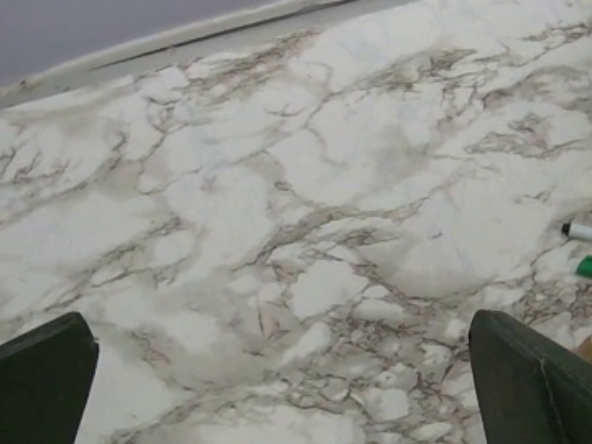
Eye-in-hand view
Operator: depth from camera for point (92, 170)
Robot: ~559 mm
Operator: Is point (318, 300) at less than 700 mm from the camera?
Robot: yes
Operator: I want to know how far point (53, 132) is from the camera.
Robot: ~587 mm
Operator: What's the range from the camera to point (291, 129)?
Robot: ~544 mm
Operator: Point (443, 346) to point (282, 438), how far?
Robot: ~127 mm
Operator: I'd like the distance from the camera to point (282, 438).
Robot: ~430 mm
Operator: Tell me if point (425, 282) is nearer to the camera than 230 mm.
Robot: no
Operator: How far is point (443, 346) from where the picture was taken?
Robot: ~441 mm
